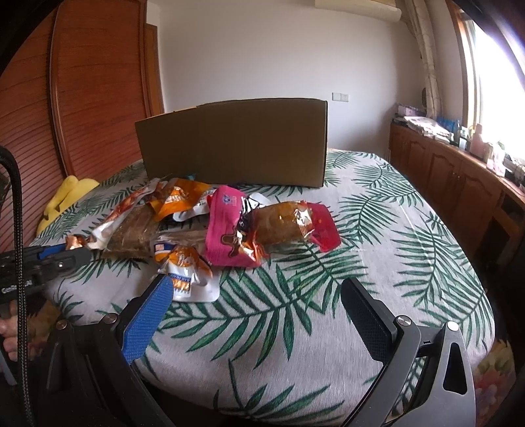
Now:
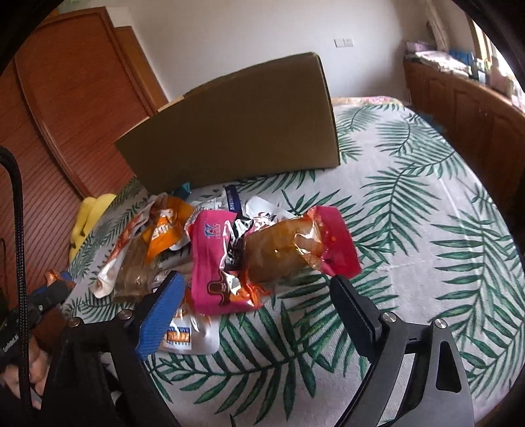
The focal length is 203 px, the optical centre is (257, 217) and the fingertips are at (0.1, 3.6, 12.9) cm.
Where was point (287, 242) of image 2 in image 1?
[290, 213]
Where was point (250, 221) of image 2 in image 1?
[257, 202]
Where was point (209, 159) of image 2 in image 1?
[219, 159]
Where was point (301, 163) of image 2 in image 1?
[292, 179]
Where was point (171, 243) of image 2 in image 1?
[183, 209]
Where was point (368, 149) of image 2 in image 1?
[346, 181]
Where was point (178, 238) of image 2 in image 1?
[191, 206]
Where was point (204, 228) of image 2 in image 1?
[222, 197]
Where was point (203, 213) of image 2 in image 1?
[222, 188]
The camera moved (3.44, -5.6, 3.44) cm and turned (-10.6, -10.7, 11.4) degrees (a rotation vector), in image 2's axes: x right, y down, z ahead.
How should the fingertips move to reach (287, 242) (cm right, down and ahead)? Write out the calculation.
In image 1: (290, 213)
Lens distortion: small
Corrected for the turn = (290, 213) rotated by (10.6, 10.7, -11.4) degrees = (326, 163)
Parallax in y = 163 - 242 = -79 px
Pixels from centre = 163 - 217 = -54 px
Depth = (focal length * move down - pixels from centre * move ahead) / parallax = (203 * (-5.6) - (-54) * 3.44) / (-79) = (-1136.8 - (-185.76)) / (-79) = -951.04 / (-79) = 12.0 cm
Right of the camera = (x - centre x) * depth / focal length = (287 - 257) * 12.0 / 203 = 1.8 cm
Down from the camera = (y - centre y) * depth / focal length = (242 - 217) * 12.0 / 203 = 1.5 cm
Offset = (right, down, depth) - fingertips = (1.8, 1.5, 12.0) - (0.1, 3.6, 12.9) = (1.7, -2.1, -0.9) cm
Between the fingers? no
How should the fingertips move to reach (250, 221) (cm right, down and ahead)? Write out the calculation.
In image 1: (257, 202)
Lens distortion: small
Corrected for the turn = (257, 202) rotated by (10.6, 10.7, -11.4) degrees = (289, 159)
Parallax in y = 159 - 221 = -62 px
Pixels from centre = 159 - 217 = -58 px
Depth = (focal length * move down - pixels from centre * move ahead) / parallax = (203 * (-5.6) - (-58) * 3.44) / (-62) = (-1136.8 - (-199.52)) / (-62) = -937.28 / (-62) = 15.1 cm
Right of the camera = (x - centre x) * depth / focal length = (250 - 257) * 15.1 / 203 = -0.5 cm
Down from the camera = (y - centre y) * depth / focal length = (221 - 217) * 15.1 / 203 = 0.3 cm
Offset = (right, down, depth) - fingertips = (-0.5, 0.3, 15.1) - (0.1, 3.6, 12.9) = (-0.6, -3.3, 2.2) cm
Between the fingers? no
